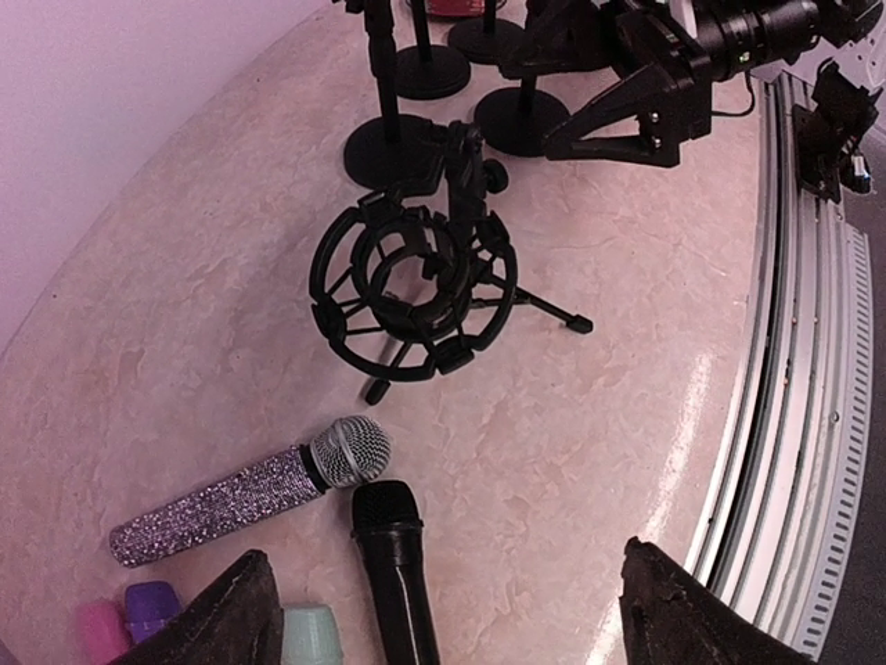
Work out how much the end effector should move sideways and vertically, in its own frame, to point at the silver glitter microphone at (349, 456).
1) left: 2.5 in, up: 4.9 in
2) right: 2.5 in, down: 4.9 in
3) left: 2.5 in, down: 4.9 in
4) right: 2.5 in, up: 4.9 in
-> 3
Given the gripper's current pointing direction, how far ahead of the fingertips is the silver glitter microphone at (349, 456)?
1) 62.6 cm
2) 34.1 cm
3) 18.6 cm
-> 3
